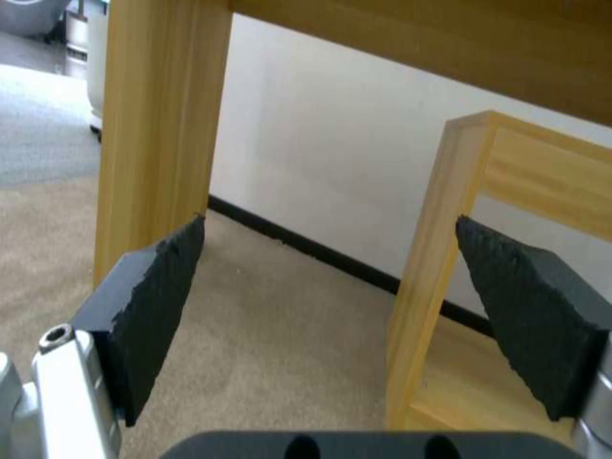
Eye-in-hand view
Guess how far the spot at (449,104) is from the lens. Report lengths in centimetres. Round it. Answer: 103 cm.
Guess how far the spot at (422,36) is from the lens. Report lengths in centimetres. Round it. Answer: 66 cm.
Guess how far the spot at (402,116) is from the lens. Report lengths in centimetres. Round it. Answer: 108 cm.
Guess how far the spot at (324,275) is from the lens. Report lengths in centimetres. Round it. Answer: 115 cm.
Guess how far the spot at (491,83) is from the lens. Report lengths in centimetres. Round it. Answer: 66 cm.
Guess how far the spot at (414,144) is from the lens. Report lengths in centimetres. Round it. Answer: 109 cm.
